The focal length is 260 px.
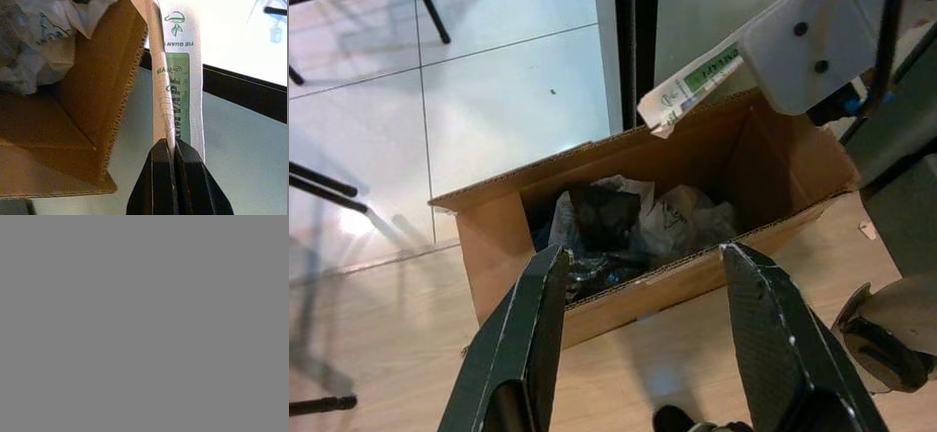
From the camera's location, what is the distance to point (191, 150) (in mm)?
90

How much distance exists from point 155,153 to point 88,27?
0.346 m

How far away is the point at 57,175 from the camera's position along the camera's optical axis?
27.6cm

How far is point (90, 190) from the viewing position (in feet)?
0.892

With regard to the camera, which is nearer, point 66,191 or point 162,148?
point 162,148

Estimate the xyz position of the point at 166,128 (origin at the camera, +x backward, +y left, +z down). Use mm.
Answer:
(-103, -9, 9)

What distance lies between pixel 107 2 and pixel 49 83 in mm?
223

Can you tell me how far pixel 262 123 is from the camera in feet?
0.787

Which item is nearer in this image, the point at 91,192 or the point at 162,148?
the point at 162,148

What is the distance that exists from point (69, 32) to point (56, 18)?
32 mm

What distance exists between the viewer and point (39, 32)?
1.327ft

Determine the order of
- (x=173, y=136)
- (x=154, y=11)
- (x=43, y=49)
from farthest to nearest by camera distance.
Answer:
1. (x=43, y=49)
2. (x=154, y=11)
3. (x=173, y=136)

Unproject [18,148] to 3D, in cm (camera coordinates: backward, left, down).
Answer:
(-29.6, 14.0, 4.7)

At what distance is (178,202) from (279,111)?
19.1 cm

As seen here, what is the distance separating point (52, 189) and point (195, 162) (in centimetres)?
21.0

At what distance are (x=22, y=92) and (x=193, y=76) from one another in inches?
15.75

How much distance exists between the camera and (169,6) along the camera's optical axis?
13.9 cm

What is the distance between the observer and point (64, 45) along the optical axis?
1.460 ft

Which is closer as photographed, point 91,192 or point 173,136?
point 173,136

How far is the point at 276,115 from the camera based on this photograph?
0.756 ft

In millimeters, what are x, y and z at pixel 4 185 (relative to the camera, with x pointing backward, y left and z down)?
(-237, 125, 70)

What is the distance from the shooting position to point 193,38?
0.142m

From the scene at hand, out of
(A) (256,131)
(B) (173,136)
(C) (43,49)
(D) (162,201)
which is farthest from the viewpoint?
(C) (43,49)
